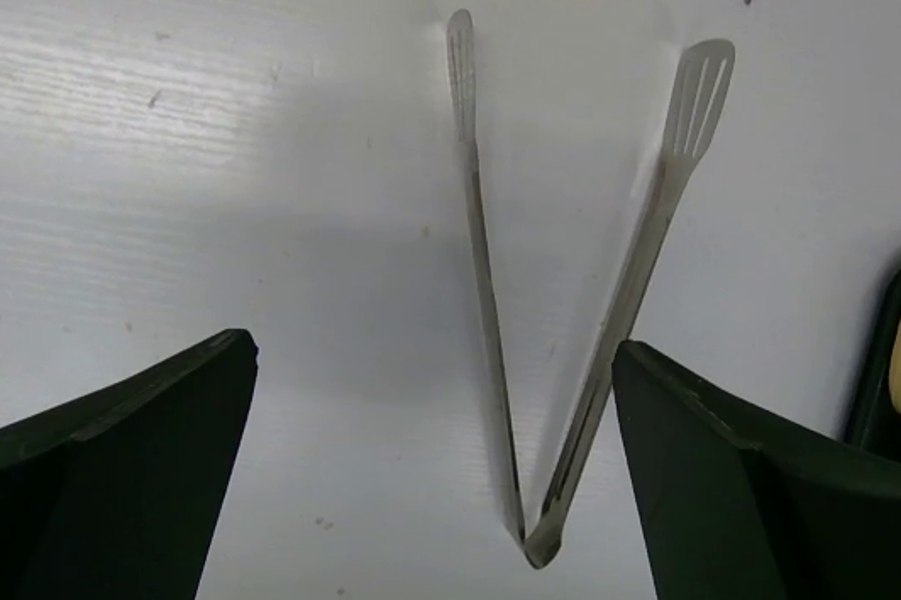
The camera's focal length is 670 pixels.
The range from the camera to the black tray seen at <876, 427> is 37.5 centimeters.
Centering the tool tip on the black tray seen at <876, 427> calls for a sideways translation of 24.4 centimeters to the right.
